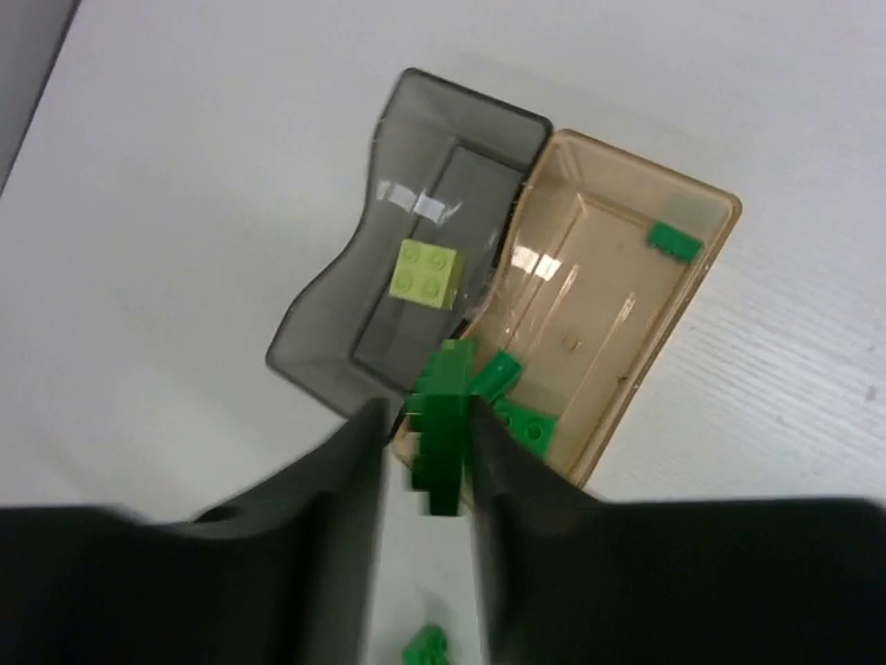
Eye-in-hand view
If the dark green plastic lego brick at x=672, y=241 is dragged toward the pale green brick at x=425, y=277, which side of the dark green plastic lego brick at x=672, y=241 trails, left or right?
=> right
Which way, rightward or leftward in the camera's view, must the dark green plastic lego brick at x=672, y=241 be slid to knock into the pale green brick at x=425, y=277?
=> leftward
